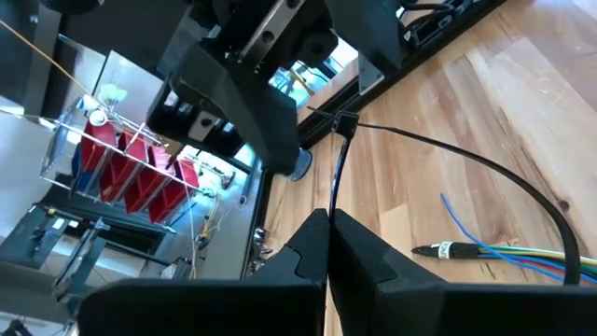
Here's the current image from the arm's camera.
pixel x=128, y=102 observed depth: 11.1 feet
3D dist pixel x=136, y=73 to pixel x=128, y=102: 1.1 feet
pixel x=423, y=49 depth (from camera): 1.5 feet
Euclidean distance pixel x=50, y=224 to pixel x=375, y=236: 12.1 feet
